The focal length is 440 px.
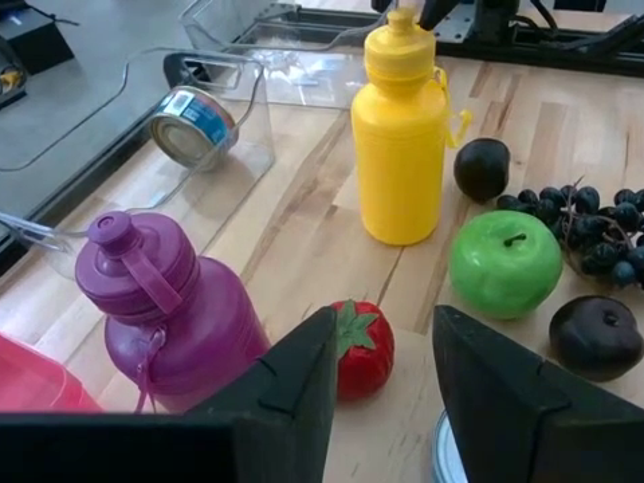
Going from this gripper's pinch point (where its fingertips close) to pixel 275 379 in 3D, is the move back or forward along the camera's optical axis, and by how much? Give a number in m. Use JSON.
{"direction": "back", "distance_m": 0.041}

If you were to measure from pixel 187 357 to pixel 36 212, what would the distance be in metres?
0.374

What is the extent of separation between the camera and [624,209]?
0.329 m

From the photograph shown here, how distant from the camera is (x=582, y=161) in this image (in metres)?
0.440

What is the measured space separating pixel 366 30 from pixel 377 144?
0.409 metres

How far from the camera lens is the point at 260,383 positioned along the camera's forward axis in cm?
6.7

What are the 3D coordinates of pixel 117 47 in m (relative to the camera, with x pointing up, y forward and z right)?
(1.276, 2.934, -1.343)

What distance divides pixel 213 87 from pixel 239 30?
0.505 ft

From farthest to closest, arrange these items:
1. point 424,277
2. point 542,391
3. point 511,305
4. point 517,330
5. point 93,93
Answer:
point 93,93 > point 424,277 > point 517,330 > point 511,305 > point 542,391

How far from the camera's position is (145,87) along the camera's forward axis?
8.254 ft

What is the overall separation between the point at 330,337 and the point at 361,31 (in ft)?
2.142

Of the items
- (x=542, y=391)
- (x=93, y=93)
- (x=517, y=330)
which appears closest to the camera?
(x=542, y=391)

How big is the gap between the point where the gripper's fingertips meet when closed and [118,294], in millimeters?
117

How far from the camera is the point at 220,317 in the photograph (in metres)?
0.208

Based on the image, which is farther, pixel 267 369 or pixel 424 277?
pixel 424 277

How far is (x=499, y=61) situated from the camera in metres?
0.583

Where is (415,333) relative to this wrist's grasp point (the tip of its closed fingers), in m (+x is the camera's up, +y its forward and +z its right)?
(-0.053, 0.231, 0.057)

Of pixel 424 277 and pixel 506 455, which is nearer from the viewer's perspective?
pixel 506 455

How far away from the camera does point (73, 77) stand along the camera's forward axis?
273.4 cm

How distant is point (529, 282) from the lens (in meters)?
0.288

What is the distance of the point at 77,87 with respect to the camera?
2636mm

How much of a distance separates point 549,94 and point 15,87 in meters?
3.079

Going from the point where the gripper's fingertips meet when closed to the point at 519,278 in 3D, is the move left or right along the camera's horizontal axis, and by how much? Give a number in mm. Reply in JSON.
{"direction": "right", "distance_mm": 118}

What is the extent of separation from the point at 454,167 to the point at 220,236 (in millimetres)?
241

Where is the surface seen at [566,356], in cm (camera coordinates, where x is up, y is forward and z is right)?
(-7.7, 28.1, 16.5)

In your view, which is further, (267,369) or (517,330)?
(517,330)

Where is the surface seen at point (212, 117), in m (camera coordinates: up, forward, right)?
(0.128, 0.455, -0.112)
